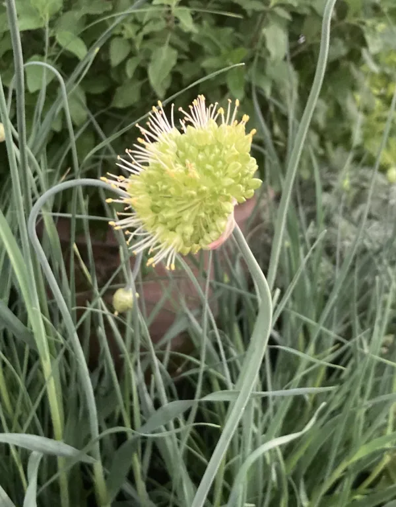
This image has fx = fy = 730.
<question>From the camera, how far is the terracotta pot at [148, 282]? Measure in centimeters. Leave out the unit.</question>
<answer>86.3</answer>
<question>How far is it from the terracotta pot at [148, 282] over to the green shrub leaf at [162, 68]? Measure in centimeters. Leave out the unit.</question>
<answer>25.8</answer>
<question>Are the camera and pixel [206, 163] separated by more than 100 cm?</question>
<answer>no</answer>
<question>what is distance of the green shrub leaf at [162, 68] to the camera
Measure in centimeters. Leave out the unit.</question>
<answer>72.8</answer>
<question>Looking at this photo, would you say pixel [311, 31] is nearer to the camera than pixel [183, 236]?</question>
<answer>no</answer>
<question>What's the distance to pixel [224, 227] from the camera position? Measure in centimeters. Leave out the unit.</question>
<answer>45.0</answer>
